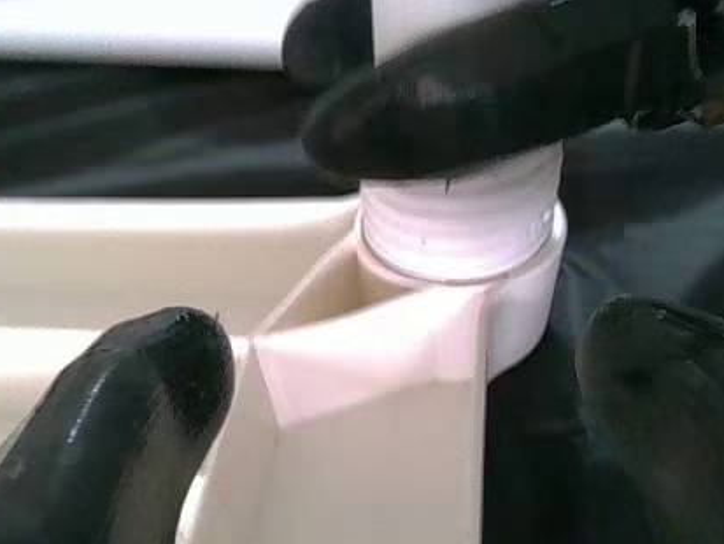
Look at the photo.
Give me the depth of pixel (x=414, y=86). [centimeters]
12.9 centimetres, roughly.
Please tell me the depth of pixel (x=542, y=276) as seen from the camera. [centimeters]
Maybe 18.8 centimetres.
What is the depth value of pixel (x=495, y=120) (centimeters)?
Its depth is about 12.9 centimetres.
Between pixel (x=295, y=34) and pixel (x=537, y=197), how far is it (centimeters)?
My estimate is 7.5 centimetres.
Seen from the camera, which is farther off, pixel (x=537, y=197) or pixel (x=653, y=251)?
pixel (x=653, y=251)
